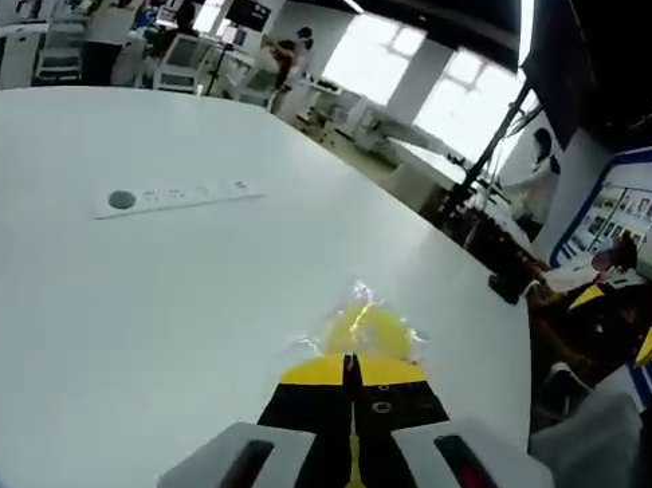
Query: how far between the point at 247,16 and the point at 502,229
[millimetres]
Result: 3553 millimetres
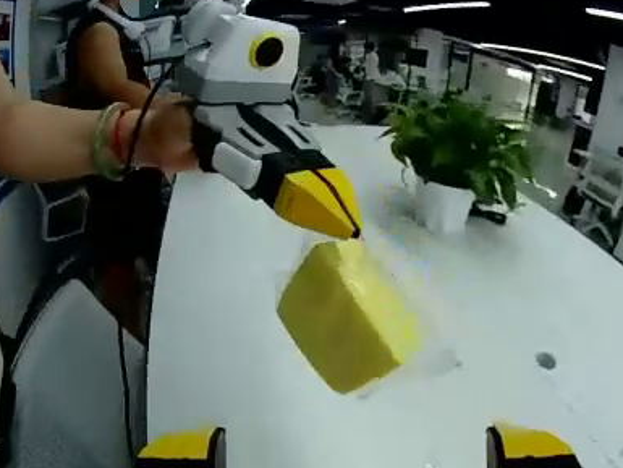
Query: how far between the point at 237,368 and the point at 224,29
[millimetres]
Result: 407 millimetres
